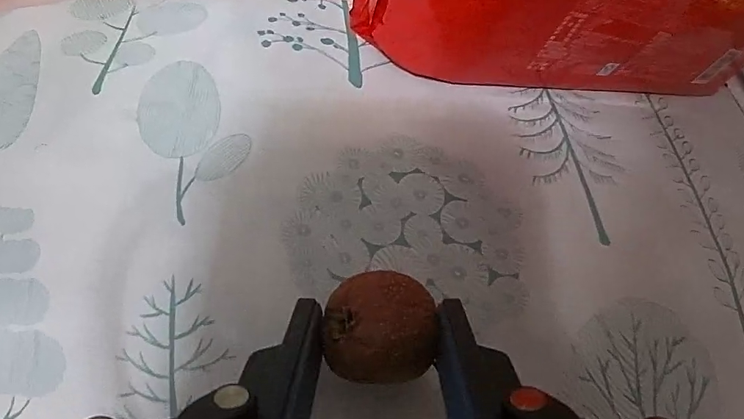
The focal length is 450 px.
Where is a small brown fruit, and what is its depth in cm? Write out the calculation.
Pixel: (380, 317)
Edge pixels: (324, 327), (438, 327)
Span in pixels = 438 - 324 = 114 px
Real span: about 2.9 cm
Distance from the camera = focal length * real span / span in pixels = 450 * 2.9 / 114 = 11.4 cm
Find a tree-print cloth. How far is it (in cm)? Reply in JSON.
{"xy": [62, 223], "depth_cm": 13.6}
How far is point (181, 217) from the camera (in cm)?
14.7
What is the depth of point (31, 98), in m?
0.160
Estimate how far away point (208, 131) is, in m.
0.167
